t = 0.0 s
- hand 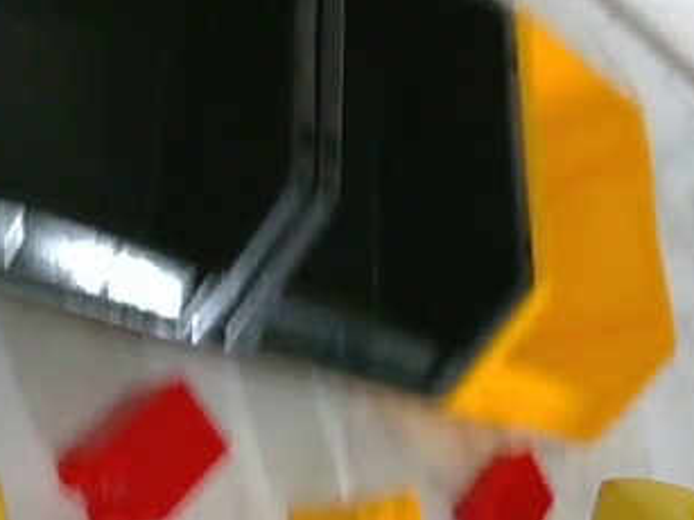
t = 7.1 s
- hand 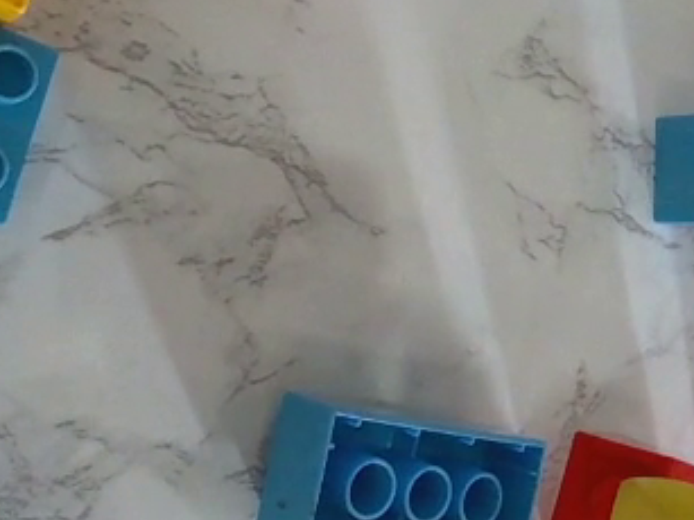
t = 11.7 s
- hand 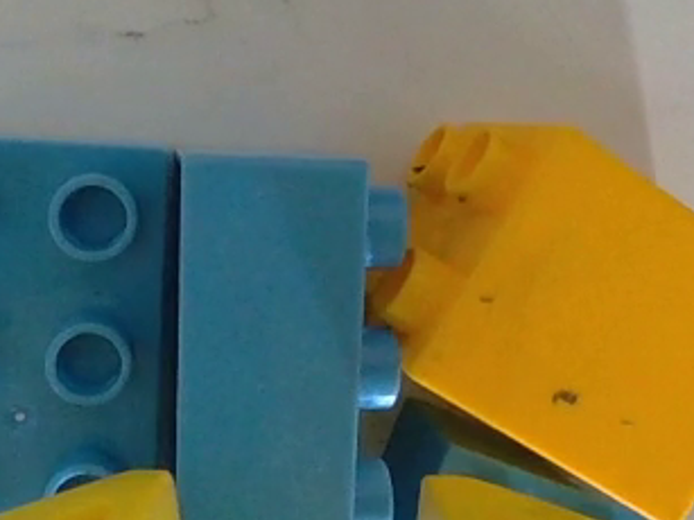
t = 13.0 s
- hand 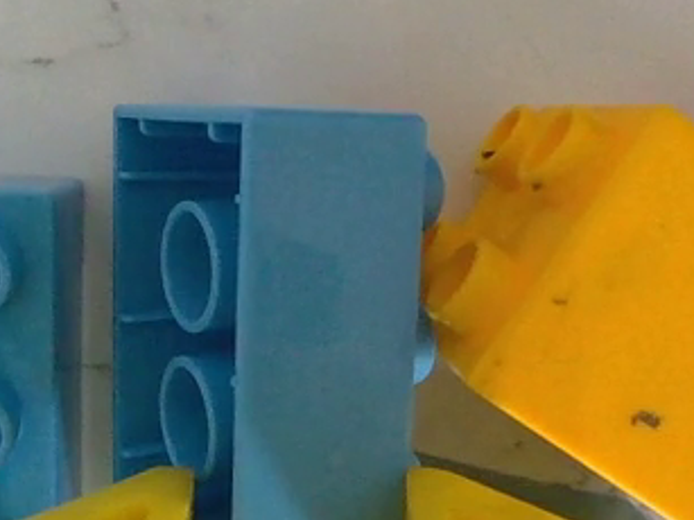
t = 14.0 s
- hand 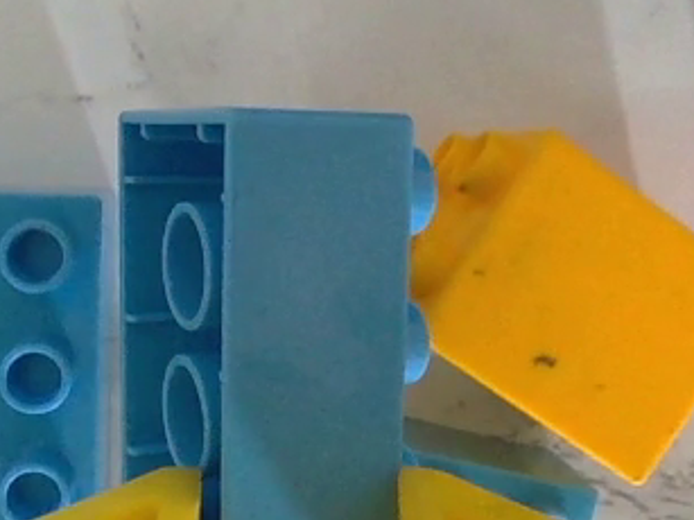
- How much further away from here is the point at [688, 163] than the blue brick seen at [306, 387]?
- Depth difference is 2.6 inches.
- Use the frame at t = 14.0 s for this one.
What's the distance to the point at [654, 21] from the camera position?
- Roughly 5.7 inches from the viewpoint.
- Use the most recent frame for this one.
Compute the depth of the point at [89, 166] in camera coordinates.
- 5.3 inches, roughly.
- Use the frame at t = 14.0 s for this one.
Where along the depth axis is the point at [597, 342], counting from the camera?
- Roughly 4.6 inches.
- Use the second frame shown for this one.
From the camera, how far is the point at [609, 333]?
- That's 10.2 inches.
